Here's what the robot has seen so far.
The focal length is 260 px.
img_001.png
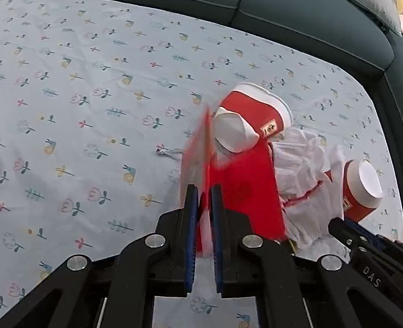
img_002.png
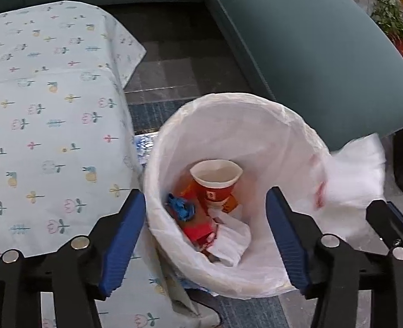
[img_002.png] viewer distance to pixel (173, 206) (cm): 43.6
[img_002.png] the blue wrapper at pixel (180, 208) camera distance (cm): 43.4
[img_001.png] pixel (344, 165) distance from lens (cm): 24.1
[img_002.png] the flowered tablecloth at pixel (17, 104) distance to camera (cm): 26.3
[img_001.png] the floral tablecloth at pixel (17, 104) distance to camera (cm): 25.6
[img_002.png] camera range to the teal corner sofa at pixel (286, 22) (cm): 56.6
